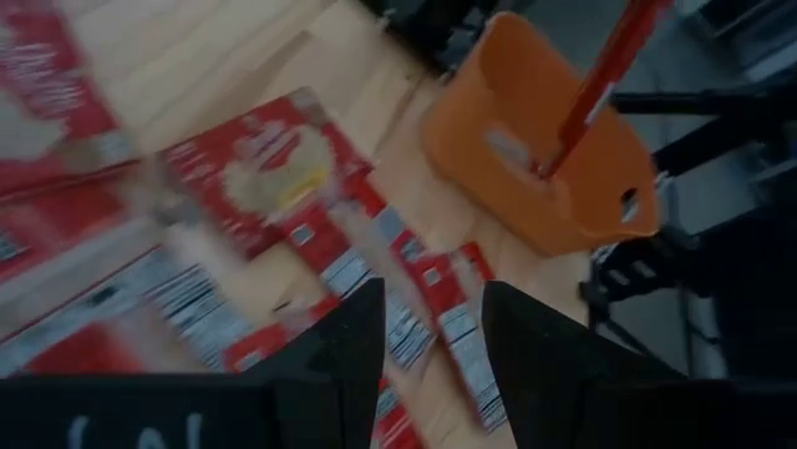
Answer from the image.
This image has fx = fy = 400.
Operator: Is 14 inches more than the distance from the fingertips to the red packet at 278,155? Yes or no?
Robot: Yes.
